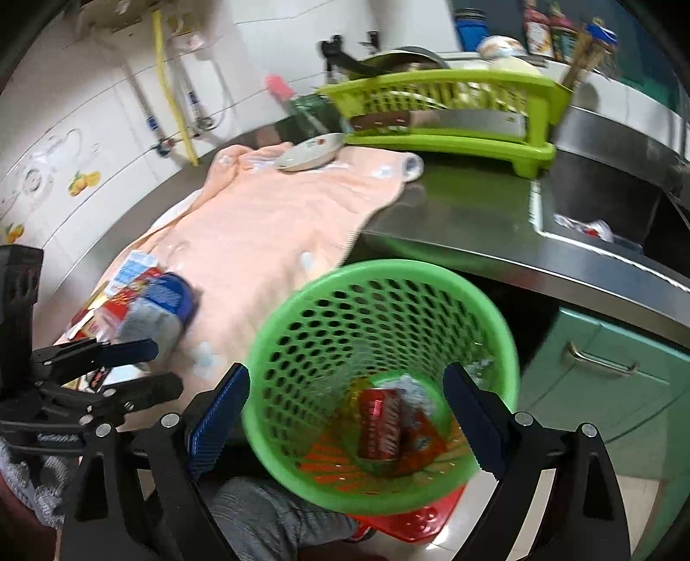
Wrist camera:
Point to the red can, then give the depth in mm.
(382, 427), 333 millimeters
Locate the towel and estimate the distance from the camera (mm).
(268, 216), 414 millimeters
